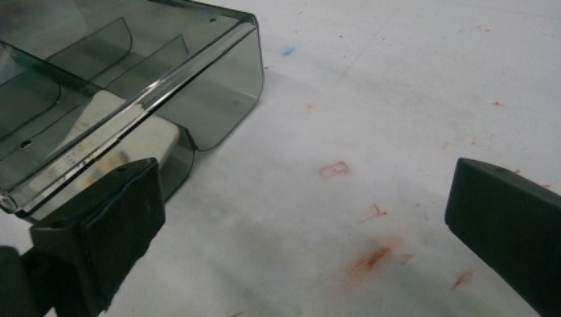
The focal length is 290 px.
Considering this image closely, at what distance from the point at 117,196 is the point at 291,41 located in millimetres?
181

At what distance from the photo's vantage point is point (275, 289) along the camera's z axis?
0.351 feet

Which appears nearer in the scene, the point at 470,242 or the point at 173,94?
the point at 470,242

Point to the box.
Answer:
[164,73]

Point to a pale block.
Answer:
[125, 141]

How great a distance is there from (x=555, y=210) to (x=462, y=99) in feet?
0.391

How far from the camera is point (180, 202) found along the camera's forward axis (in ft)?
0.438

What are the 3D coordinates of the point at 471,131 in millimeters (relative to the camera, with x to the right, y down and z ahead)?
(98, -14, 146)

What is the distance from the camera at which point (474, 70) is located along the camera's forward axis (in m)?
0.176

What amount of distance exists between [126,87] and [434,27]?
8.69 inches

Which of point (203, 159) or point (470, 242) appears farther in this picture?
point (203, 159)

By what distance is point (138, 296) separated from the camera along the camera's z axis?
0.359 ft

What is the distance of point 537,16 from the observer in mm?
208

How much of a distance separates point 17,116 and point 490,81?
29.2 cm

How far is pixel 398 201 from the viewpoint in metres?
0.125

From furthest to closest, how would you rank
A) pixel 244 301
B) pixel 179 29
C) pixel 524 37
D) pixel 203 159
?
pixel 524 37
pixel 179 29
pixel 203 159
pixel 244 301

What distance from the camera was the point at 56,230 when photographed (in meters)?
0.051

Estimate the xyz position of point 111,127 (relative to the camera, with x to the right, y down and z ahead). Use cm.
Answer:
(-6.6, -1.2, 11.3)

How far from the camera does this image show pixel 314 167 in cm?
14.0
